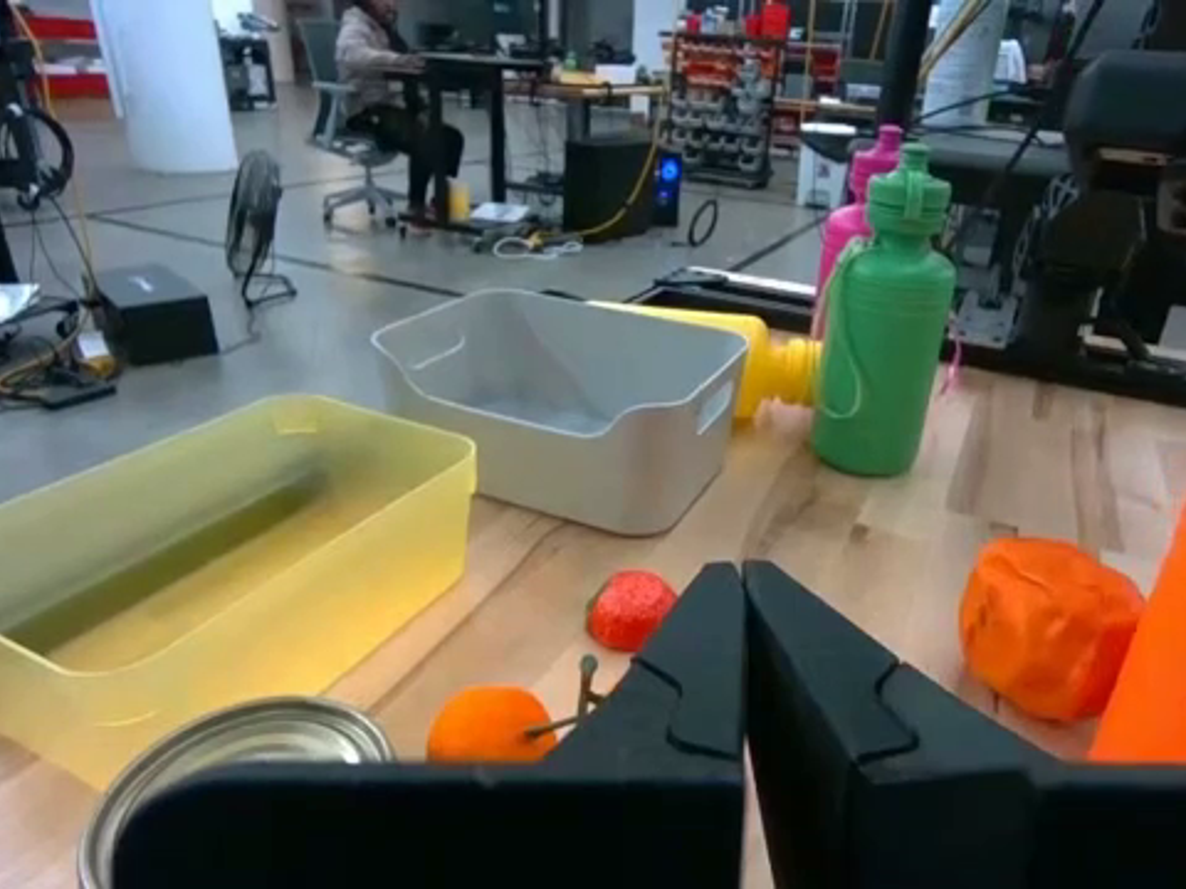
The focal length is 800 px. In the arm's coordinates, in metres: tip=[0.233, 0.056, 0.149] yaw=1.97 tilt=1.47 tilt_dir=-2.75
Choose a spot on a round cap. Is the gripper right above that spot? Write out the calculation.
Round cap: pixel (905, 201)
Going straight down, the gripper lands: below the image
Gap right in the image ~ 0.119 m
Gap up in the image ~ 0.370 m
Image right, in the arm's axes = (cos(yaw), sin(yaw)) = (cos(1.97), sin(1.97)) = (-0.389, 0.921)
Image up, in the arm's axes = (-sin(yaw), cos(yaw)) = (-0.921, -0.389)
Move = gap right * image right + gap up * image up = 0.119 * (-0.389, 0.921) + 0.370 * (-0.921, -0.389) = (-0.387, -0.034) m
Target = tip + move = (0.233, 0.056) + (-0.387, -0.034) = (-0.154, 0.022) m
Length of the move = sqrt((-0.387)**2 + (-0.034)**2) = 0.388 m
Lined up (within 0.02 m)? 0.388 >= 0.02, so no
